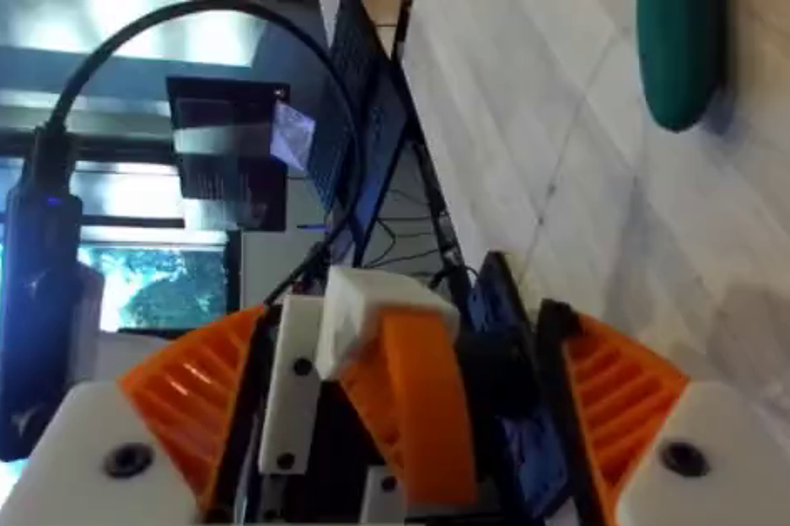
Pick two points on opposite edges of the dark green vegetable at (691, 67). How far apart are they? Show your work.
Actual span: about 3.8 cm
Edge pixels: (639, 67), (730, 67)
Span in the image = 730 - 639 = 91 px
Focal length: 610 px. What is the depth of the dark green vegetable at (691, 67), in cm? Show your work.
Depth = focal length * actual span / span in the image = 610 * 3.8 / 91 = 25.5 cm
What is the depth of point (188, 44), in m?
2.56
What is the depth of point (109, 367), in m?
0.29
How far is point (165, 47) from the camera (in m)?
2.57
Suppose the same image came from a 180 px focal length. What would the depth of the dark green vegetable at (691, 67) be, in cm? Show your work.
Depth = focal length * actual span / span in the image = 180 * 3.8 / 91 = 7.5 cm
